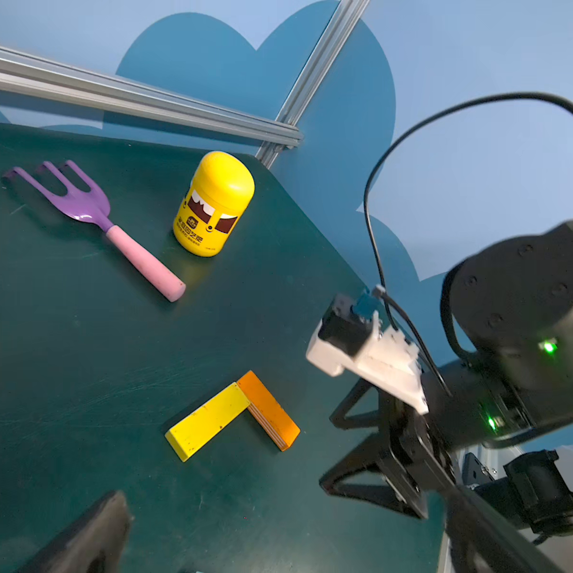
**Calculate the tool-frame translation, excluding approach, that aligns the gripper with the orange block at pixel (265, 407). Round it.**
Left by 0.02 m / down by 0.15 m

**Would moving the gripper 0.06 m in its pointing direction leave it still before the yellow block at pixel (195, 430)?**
Yep

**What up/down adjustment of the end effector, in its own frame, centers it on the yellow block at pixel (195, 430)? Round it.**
Down by 0.13 m

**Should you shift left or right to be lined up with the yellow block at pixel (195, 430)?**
Left

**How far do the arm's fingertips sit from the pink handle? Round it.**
0.30 m

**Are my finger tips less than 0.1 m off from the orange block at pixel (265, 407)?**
Nope

